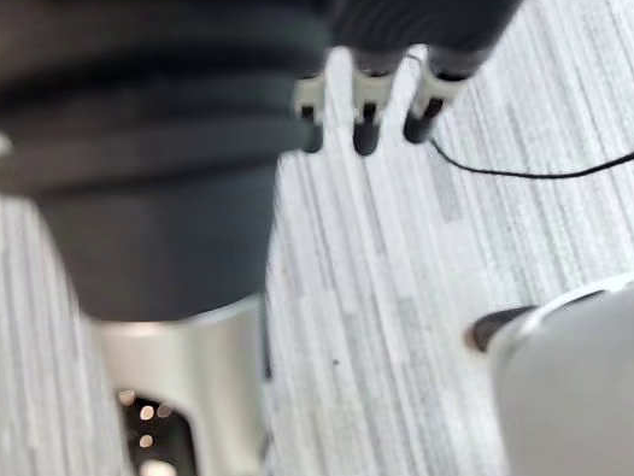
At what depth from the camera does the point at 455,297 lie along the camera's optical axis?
534mm

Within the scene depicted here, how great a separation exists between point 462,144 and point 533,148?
0.099m

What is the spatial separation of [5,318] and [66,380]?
272 mm

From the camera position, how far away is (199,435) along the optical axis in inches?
2.60

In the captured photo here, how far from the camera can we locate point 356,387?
1.843 ft

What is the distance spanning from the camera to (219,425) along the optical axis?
0.068 metres

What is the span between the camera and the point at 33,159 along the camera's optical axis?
0.050m

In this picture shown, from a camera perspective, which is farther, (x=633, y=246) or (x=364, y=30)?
(x=633, y=246)

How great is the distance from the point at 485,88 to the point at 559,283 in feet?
1.023

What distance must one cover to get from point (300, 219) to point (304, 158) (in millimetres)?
112

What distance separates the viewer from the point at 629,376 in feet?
0.615

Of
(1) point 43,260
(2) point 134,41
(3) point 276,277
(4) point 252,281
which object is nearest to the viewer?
(2) point 134,41

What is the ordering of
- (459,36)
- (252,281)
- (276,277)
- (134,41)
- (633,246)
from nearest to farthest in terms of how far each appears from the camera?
(134,41), (252,281), (459,36), (633,246), (276,277)

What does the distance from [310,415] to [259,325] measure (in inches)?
22.59

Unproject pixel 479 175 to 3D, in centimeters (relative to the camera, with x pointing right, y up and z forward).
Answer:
(24.5, 9.5, 54.8)

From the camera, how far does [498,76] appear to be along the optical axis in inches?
22.10

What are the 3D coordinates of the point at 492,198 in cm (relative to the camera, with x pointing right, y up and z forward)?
(26.0, 5.9, 53.8)

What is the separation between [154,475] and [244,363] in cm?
2.5

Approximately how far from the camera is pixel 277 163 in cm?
6.1

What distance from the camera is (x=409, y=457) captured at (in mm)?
523

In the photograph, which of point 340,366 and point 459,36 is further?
point 340,366

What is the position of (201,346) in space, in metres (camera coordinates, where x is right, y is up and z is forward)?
(-0.020, -0.019, 0.063)
